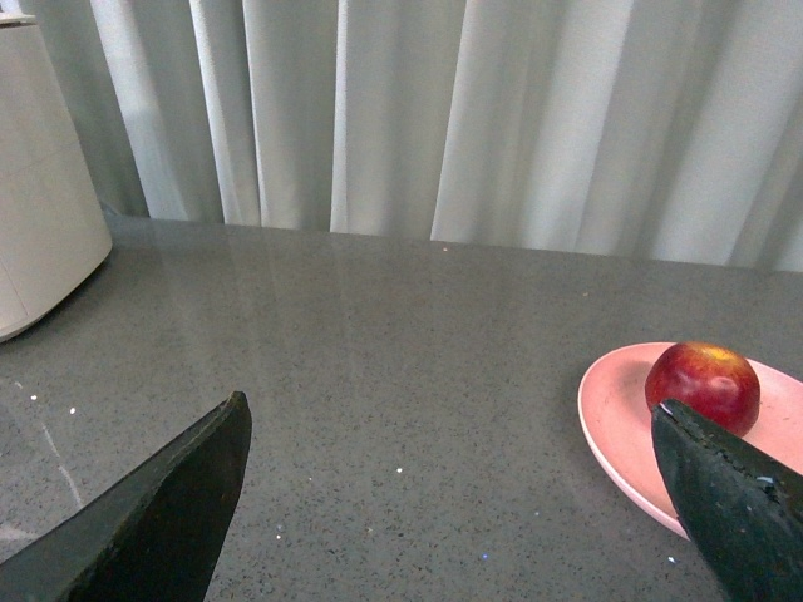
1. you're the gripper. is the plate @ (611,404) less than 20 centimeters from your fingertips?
No.
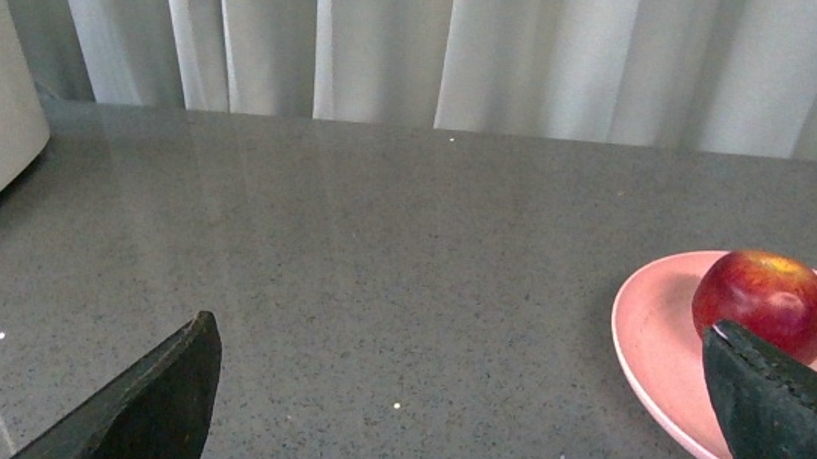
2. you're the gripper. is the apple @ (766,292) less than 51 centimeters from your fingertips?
Yes.
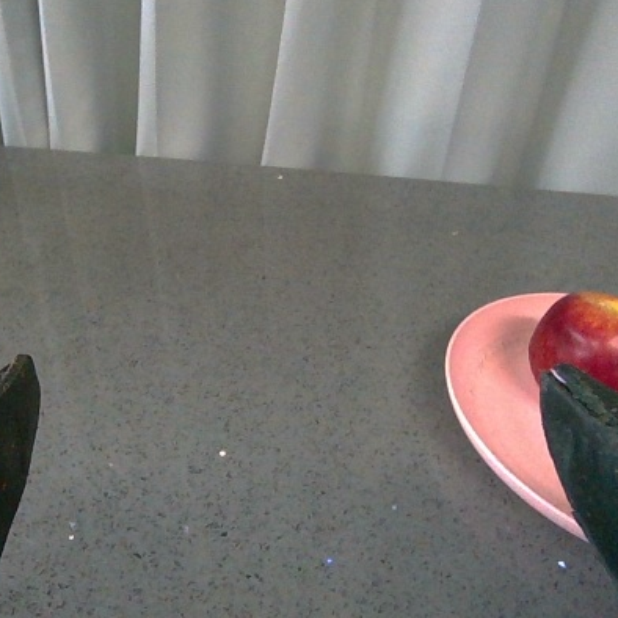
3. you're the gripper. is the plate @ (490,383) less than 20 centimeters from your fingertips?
No.
